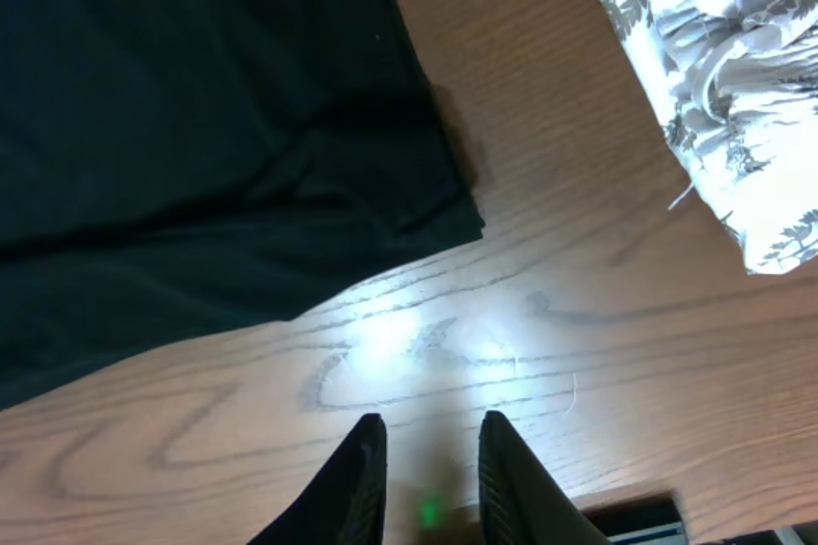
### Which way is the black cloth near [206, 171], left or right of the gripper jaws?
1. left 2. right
1. left

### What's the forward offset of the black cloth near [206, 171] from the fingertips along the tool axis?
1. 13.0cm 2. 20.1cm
2. 20.1cm

